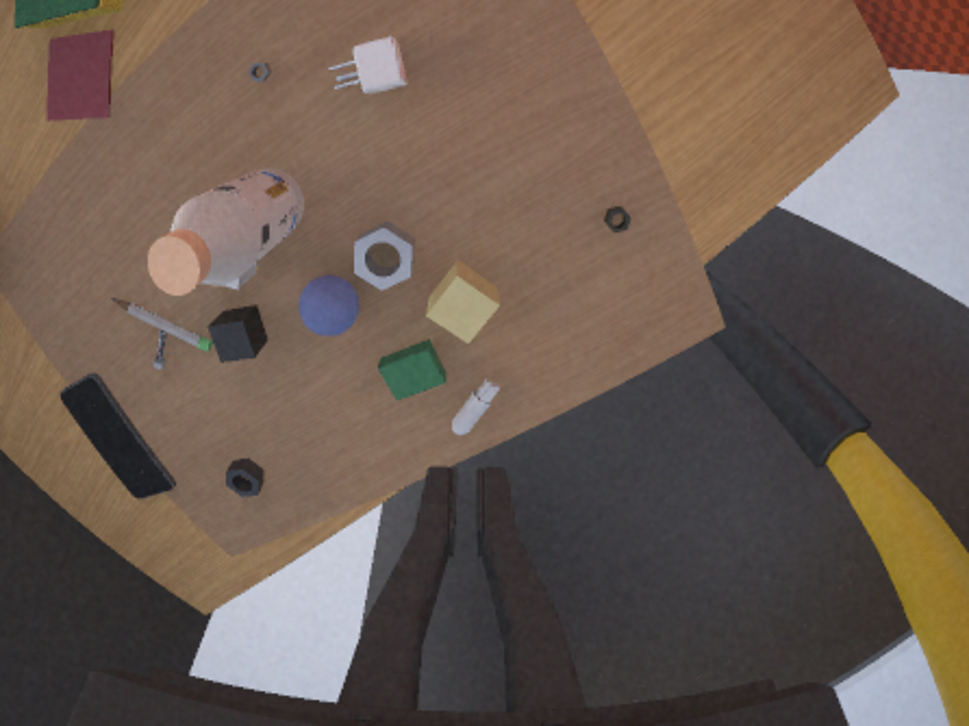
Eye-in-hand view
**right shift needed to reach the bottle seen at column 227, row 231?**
no

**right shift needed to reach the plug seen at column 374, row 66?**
no

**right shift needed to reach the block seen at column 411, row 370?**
no

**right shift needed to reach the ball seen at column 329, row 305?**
no

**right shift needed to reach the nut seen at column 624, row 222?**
yes

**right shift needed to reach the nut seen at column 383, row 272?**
no

